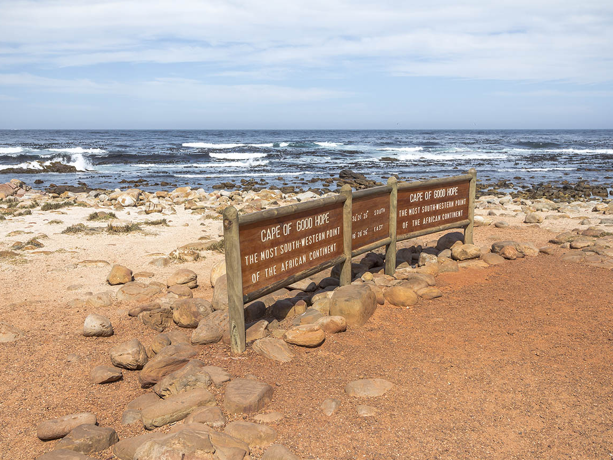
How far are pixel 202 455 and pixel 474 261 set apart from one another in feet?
18.9

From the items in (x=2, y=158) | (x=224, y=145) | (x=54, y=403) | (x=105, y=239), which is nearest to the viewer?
(x=54, y=403)

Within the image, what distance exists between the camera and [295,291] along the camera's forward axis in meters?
7.01

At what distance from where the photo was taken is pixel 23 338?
5.76m

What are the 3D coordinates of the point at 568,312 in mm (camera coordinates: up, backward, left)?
(-915, -5782, -2915)

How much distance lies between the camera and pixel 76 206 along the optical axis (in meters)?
16.5

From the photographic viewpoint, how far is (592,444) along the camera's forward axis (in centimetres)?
347

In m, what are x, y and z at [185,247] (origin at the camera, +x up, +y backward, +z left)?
(-0.36, -10.27, 2.41)

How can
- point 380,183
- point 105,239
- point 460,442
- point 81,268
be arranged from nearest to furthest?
point 460,442
point 81,268
point 105,239
point 380,183

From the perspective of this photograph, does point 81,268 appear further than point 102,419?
Yes

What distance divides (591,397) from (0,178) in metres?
34.2

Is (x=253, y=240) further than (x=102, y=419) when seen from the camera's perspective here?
Yes

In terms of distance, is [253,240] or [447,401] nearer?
[447,401]

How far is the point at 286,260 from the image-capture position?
5490 millimetres

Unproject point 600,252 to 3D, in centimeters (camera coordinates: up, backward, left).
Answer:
(-35, -816, -461)

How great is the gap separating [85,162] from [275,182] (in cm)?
1950

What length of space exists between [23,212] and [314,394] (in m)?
13.2

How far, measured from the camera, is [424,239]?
35.5 ft

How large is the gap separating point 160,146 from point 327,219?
2339 inches

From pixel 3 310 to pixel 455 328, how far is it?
5702mm

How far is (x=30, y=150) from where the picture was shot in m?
53.6

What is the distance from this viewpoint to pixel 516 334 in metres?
5.26

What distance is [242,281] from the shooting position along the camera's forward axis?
493cm
